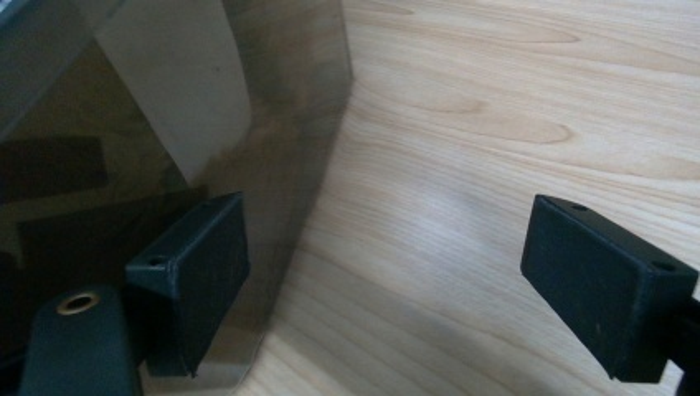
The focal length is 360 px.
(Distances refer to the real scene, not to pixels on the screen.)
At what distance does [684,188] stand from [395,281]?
11.8cm

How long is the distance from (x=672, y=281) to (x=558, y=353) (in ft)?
0.239

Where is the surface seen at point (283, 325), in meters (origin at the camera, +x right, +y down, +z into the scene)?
(-0.027, 0.053, 0.147)

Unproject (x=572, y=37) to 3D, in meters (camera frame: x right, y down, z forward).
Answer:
(0.120, -0.086, 0.192)

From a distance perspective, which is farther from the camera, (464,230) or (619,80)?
(619,80)

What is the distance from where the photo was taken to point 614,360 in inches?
2.69

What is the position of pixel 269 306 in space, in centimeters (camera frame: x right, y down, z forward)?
(-3.4, 4.6, 15.3)

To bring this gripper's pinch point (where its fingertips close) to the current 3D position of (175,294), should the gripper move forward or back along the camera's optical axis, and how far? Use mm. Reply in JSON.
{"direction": "back", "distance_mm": 48}

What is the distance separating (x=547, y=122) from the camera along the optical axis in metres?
0.168

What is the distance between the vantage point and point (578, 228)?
0.079m

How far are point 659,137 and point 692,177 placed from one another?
2.1 centimetres

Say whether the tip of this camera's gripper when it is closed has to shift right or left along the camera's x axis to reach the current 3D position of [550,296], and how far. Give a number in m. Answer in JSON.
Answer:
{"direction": "right", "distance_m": 0.041}

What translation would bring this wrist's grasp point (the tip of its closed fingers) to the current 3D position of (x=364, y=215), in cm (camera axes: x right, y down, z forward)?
(-0.2, 0.2, 5.3)

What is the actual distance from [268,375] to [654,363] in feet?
0.394

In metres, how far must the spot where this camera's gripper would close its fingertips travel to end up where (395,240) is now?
0.046

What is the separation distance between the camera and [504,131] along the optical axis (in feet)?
0.562

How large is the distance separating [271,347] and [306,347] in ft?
0.048

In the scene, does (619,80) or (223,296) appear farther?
(619,80)

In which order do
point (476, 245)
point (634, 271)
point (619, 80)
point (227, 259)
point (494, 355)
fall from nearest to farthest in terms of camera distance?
1. point (634, 271)
2. point (227, 259)
3. point (494, 355)
4. point (476, 245)
5. point (619, 80)

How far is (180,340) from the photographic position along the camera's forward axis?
0.066 meters

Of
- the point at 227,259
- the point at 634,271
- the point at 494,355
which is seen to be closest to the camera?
the point at 634,271

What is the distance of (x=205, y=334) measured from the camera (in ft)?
0.244

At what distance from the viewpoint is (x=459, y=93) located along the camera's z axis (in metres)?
0.189

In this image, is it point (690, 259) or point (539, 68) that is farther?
point (539, 68)

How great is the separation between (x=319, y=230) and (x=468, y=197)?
0.224 ft

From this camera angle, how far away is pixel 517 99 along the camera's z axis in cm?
17.9

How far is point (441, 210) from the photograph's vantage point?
6.20 inches
